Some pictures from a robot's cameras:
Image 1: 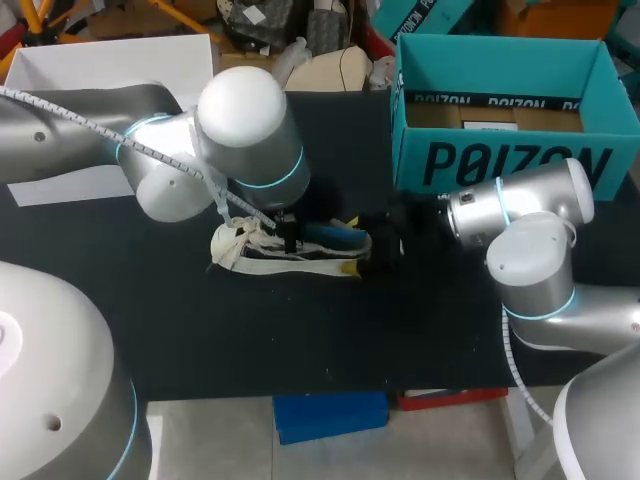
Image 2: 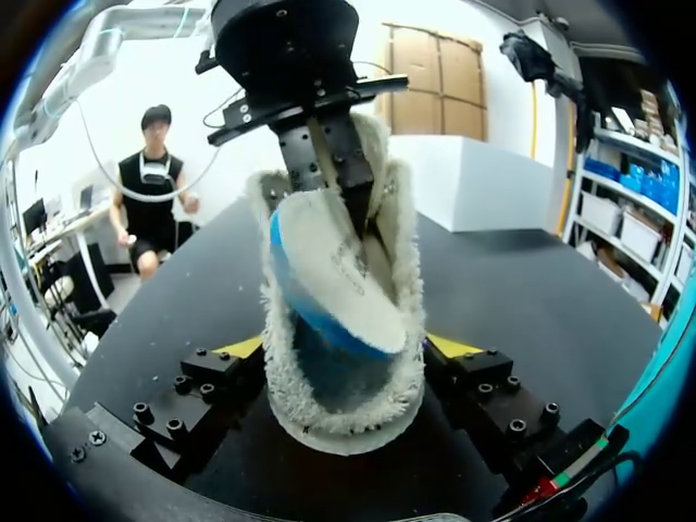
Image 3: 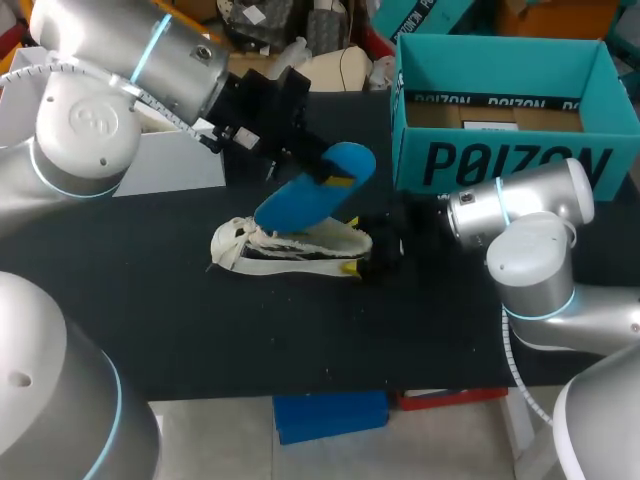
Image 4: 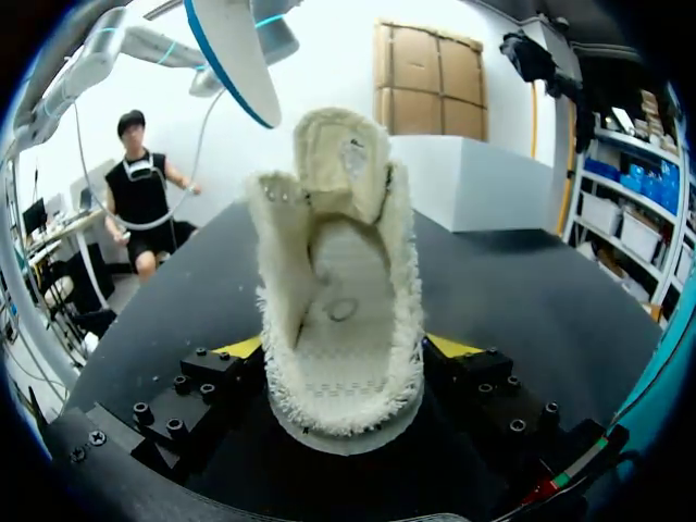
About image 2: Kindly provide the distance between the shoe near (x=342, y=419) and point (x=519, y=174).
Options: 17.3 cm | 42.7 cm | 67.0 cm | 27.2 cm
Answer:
42.7 cm
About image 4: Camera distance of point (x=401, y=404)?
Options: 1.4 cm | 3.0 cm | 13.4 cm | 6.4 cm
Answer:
6.4 cm
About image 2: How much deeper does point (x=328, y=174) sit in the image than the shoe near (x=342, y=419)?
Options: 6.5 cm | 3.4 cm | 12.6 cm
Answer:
6.5 cm
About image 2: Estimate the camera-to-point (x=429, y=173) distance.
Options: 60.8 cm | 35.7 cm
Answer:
35.7 cm
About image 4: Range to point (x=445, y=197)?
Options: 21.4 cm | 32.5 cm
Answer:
32.5 cm
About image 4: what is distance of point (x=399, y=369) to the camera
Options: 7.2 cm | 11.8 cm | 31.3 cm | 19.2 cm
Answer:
7.2 cm
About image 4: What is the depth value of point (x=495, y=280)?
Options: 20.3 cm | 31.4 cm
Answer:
20.3 cm
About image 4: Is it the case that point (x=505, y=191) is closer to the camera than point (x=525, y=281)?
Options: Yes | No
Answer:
No
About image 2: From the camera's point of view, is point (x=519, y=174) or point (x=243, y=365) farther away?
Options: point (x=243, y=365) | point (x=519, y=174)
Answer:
point (x=519, y=174)
